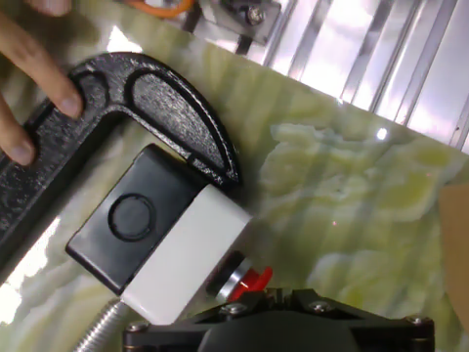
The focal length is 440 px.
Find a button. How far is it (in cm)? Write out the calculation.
Position in the image: (131, 211)
Endpoints: (131, 195), (131, 241)
Apparent span = 241 − 195 = 46 px
Actual span ≈ 2.3 cm
Depth = focal length × actual span ÷ apparent span = 440 × 2.3 ÷ 46 = 22.0 cm
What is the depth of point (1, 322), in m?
0.286
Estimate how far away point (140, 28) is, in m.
0.304
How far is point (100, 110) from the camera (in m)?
0.285
